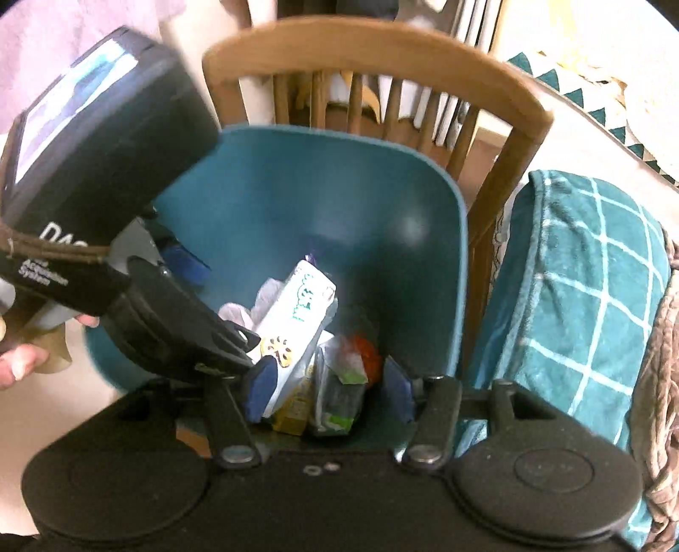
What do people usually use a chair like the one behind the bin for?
It is normally used for sitting on.

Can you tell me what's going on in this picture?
A black gripper is held over a teal bin containing a white box and some other packaging, with a wooden chair behind it and folded textiles to the right.

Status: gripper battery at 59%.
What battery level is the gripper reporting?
The gripper battery is at 59%.

The spot at <298, 320> — depth? Answer in cm.
approximately 32.0 centimeters

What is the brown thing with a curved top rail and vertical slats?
It is a wooden chair.

